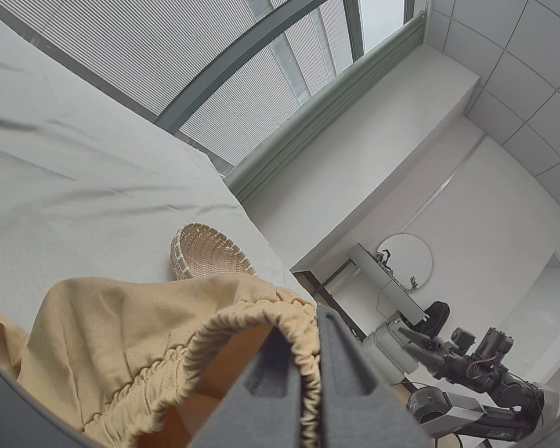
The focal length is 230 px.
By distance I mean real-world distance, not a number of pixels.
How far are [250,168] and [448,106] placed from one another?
1.99 m

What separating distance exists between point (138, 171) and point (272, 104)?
1242 mm

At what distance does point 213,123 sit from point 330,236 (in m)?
1.38

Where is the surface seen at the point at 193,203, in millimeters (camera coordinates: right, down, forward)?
(-348, -76, 885)

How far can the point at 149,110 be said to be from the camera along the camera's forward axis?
118.8 centimetres

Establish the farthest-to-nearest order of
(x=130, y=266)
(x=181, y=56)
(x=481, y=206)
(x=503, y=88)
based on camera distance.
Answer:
(x=481, y=206), (x=503, y=88), (x=181, y=56), (x=130, y=266)

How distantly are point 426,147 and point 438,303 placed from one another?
1668 millimetres

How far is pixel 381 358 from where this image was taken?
76.35 inches

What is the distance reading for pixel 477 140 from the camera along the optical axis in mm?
2052

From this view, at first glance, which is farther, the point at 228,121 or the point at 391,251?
the point at 391,251

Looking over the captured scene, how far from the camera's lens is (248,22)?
106.2 cm

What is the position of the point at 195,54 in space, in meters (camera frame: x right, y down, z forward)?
(-0.524, -0.963, 1.074)

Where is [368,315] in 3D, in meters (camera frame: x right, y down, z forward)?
(0.994, 1.077, 2.445)

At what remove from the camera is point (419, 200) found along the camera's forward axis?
230.5cm

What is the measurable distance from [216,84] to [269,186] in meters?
1.13

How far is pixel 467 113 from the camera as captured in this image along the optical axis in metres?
2.04

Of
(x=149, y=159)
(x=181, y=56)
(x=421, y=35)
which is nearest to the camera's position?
(x=149, y=159)

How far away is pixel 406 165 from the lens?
2.01m

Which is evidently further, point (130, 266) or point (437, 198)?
point (437, 198)

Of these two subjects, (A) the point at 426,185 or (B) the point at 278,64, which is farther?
(A) the point at 426,185

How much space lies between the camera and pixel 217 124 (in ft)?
4.77

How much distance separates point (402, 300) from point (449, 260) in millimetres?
778

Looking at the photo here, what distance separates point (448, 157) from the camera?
86.04 inches
